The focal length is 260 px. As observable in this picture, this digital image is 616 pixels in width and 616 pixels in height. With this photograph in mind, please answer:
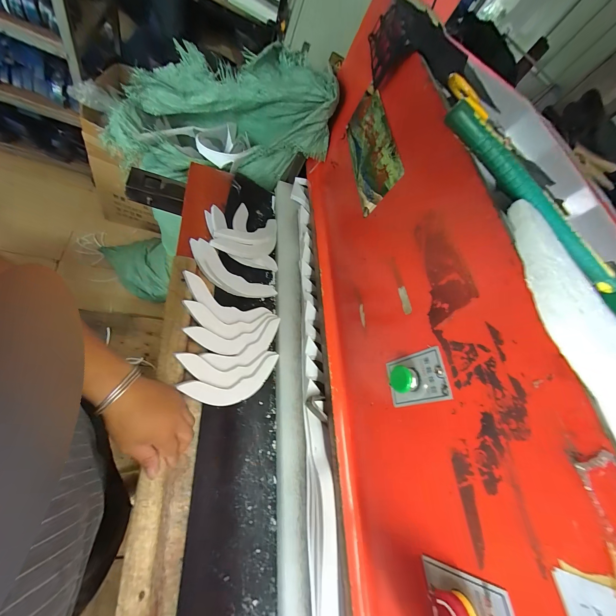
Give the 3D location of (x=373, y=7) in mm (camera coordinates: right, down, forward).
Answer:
(138, -634, 550)

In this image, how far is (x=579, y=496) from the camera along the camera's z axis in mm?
188

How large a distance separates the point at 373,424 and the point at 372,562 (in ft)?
0.569

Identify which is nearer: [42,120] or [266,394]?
[266,394]

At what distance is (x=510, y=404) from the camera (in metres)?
0.235

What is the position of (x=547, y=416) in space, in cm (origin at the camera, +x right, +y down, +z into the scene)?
(19.3, 8.8, 21.1)

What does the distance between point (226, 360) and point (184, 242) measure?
12.18 inches

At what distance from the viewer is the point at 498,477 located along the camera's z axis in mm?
236

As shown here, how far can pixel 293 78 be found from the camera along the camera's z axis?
58.9cm

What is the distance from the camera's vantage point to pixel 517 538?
217 millimetres

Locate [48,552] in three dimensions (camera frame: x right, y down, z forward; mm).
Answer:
(-181, 170, 182)

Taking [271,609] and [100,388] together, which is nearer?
[100,388]

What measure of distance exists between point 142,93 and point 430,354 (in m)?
0.829

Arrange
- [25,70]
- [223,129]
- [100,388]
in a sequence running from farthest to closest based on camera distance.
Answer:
[25,70] > [223,129] > [100,388]

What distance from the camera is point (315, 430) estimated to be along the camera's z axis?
0.471 metres

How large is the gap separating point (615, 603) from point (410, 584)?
215 millimetres

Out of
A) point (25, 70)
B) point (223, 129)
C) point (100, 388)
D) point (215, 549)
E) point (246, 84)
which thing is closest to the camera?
point (100, 388)

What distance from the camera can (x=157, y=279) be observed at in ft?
4.193

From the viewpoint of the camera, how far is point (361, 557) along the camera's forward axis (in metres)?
0.369

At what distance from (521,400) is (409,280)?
0.478m

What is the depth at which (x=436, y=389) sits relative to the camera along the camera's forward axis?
0.997ft

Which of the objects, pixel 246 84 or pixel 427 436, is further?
pixel 246 84

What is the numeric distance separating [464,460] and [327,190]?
0.665 m
